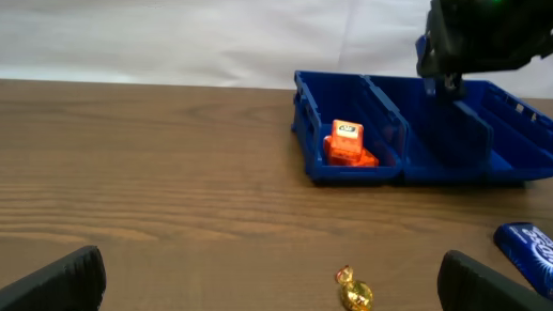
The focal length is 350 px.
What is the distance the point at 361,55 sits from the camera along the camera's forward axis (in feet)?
1.959

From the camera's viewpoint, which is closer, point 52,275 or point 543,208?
point 52,275

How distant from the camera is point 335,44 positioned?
580 millimetres

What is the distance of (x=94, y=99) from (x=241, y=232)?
0.346 m

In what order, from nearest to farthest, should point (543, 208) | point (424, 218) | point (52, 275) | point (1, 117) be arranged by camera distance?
point (52, 275), point (424, 218), point (543, 208), point (1, 117)

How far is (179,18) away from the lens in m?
0.530

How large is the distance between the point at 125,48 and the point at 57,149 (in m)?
0.218

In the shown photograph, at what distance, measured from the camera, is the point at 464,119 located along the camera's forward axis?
1.381 feet

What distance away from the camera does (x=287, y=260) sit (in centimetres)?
30.8

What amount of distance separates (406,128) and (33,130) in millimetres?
455

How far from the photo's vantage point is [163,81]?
584 mm

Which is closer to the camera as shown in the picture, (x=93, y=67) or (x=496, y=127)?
(x=496, y=127)

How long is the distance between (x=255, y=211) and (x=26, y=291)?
0.287 m

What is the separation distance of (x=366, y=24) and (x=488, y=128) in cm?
27.2

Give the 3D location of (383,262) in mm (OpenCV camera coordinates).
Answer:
(96, 96, 318)

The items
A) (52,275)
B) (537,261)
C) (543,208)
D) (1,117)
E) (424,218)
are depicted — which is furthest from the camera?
(1,117)

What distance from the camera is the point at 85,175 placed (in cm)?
37.1

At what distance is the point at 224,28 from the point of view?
0.545 m

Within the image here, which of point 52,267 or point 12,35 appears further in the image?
point 12,35

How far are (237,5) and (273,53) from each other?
0.096 meters

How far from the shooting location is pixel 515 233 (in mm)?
334

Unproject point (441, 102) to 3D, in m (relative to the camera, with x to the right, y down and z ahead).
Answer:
(0.216, -0.071, 0.460)

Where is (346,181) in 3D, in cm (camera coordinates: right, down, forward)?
(8.1, 3.0, 40.8)
